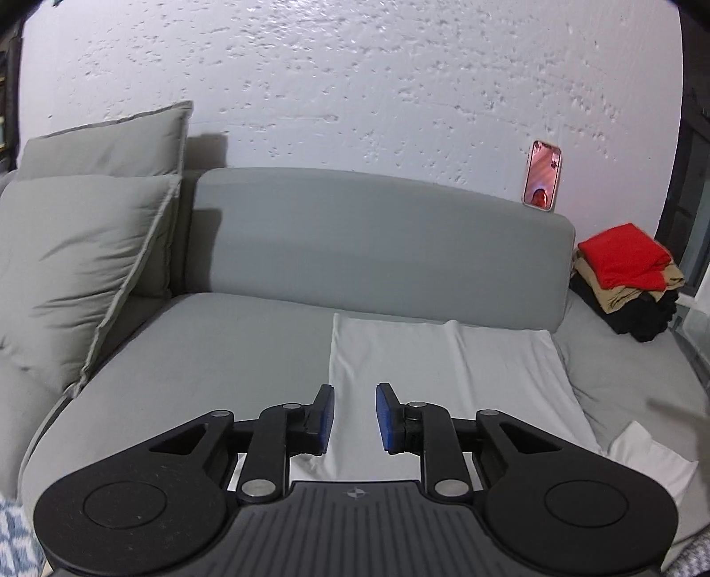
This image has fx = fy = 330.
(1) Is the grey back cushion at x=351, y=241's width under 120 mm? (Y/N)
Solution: N
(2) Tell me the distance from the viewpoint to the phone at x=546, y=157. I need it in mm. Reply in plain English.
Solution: About 595 mm from the camera.
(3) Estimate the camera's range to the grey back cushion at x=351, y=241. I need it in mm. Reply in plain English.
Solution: Its depth is about 627 mm.
